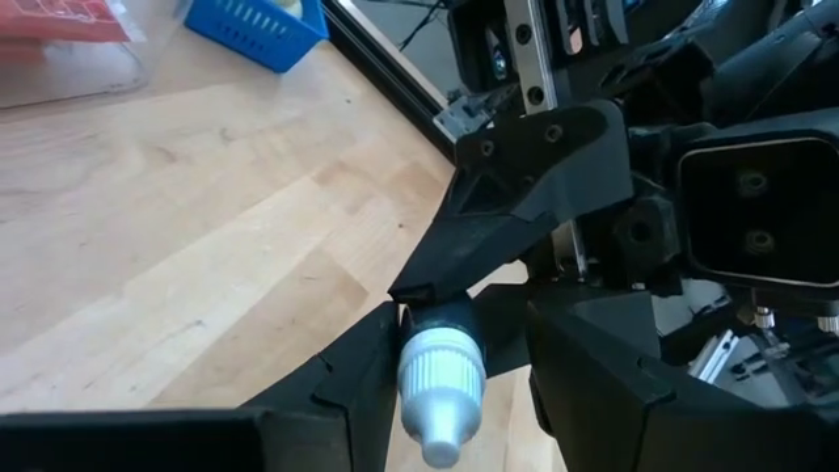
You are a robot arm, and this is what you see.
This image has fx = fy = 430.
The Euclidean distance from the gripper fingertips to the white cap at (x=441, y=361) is 2.9 cm.
